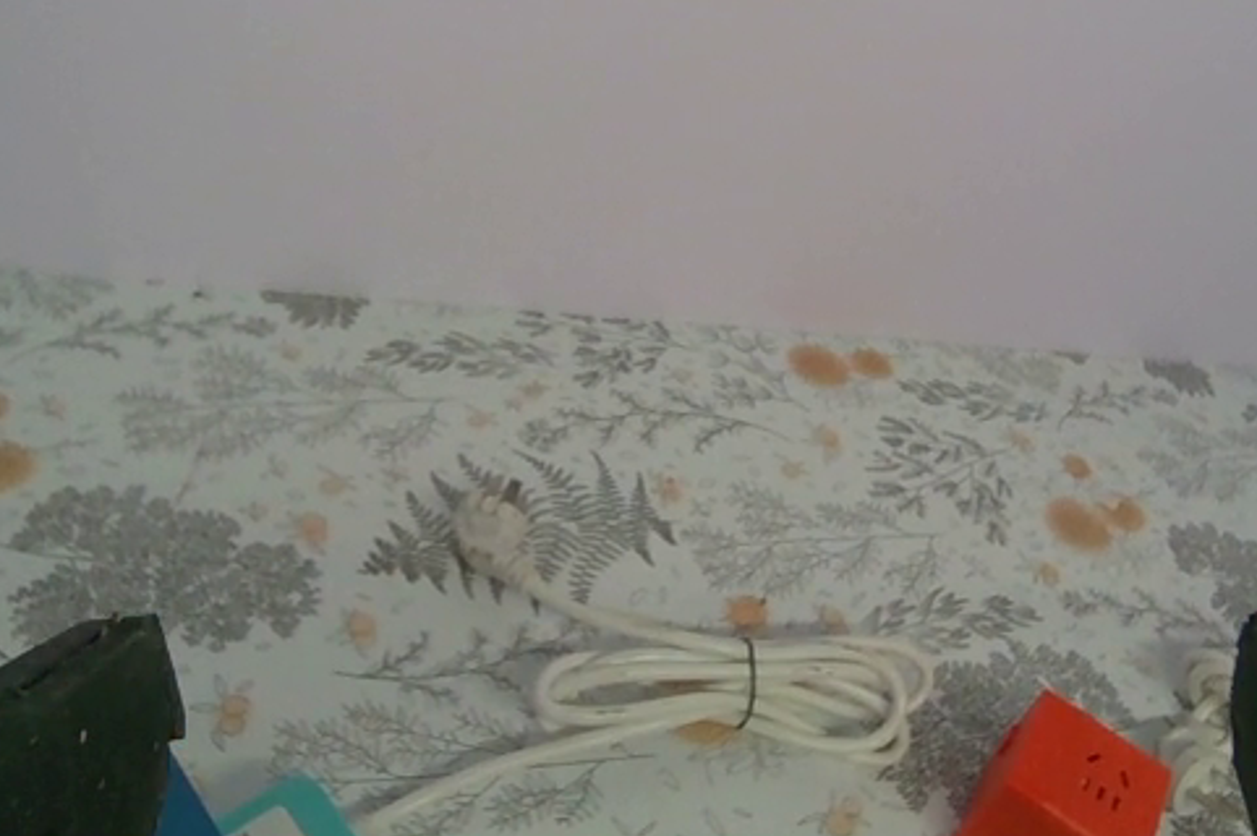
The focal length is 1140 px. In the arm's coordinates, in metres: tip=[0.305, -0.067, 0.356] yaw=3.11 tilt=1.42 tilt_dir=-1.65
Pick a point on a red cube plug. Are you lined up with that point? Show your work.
Red cube plug: at (1072, 792)
Going straight down, the gripper lands: below the picture
Offset right in the picture: about 0.238 m
Offset up in the picture: about 0.195 m
Picture right, in the arm's axes = (cos(yaw), sin(yaw)) = (cos(3.11), sin(3.11)) = (-1.000, 0.032)
Picture up, in the arm's axes = (-sin(yaw), cos(yaw)) = (-0.032, -1.000)
Move = offset right * picture right + offset up * picture up = 0.238 * (-1.000, 0.032) + 0.195 * (-0.032, -1.000) = (-0.244, -0.187) m
New position = tip + move = (0.305, -0.067) + (-0.244, -0.187) = (0.061, -0.254) m
Length of the move = sqrt((-0.244)^2 + (-0.187)^2) = 0.307 m
Lined up (within 0.02 m)? 0.307 >= 0.02, so no
